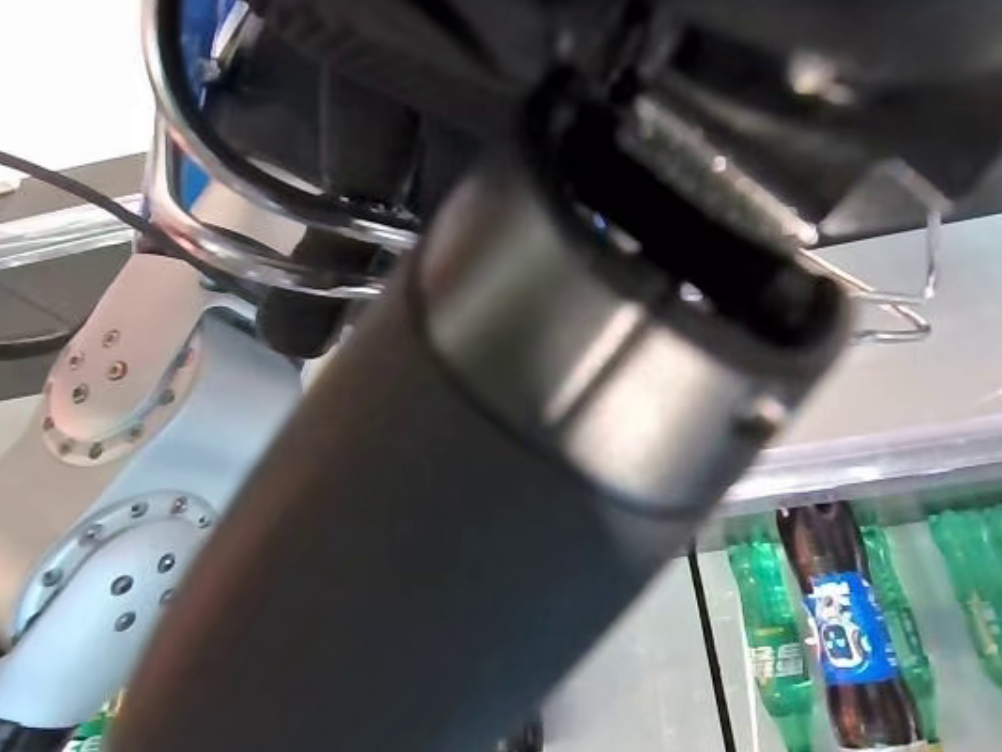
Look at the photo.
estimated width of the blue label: 5.0 centimetres
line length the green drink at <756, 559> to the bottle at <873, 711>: 25.5 centimetres
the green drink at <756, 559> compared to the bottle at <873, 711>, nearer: the bottle
